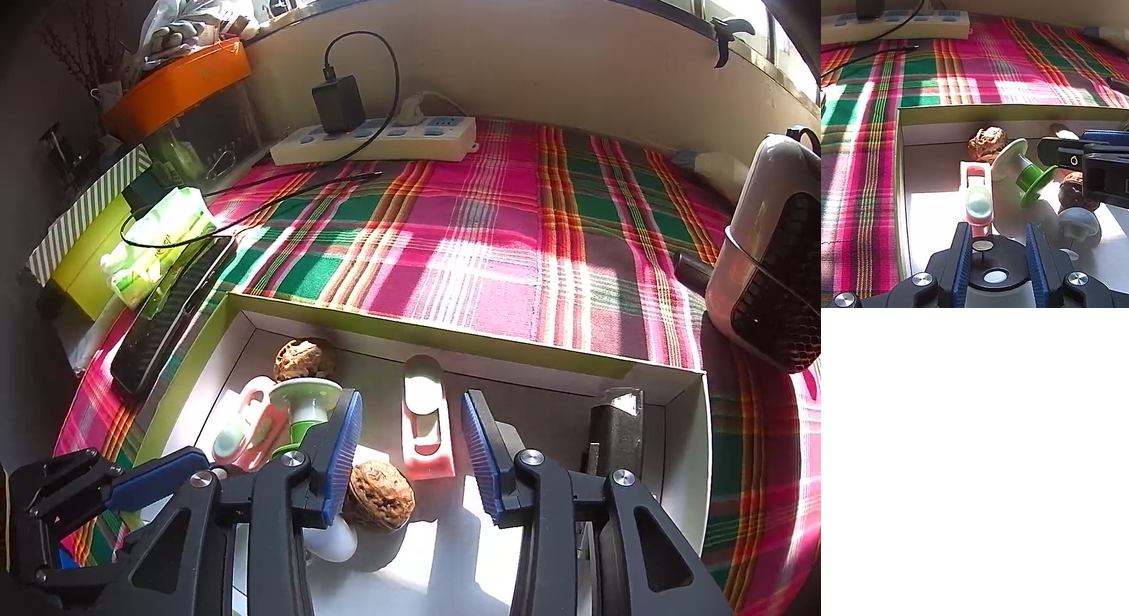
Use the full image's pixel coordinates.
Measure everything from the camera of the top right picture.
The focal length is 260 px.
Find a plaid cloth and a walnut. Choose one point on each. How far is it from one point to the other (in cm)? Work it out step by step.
Plaid cloth: at (851, 138), depth: about 18.2 cm
Walnut: at (986, 143), depth: about 16.7 cm
Offset across the image: about 10.9 cm
Depth offset = 18.2 - 16.7 = 1.5 cm
Distance = sqrt(offset across the image^2 + depth offset^2) = sqrt(10.9^2 + 1.5^2) = 11.0 cm
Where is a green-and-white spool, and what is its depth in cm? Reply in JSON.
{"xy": [1024, 172], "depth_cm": 16.5}
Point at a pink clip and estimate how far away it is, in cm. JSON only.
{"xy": [977, 201], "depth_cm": 14.0}
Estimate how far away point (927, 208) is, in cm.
15.4
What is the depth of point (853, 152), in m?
0.174
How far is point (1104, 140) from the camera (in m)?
0.173
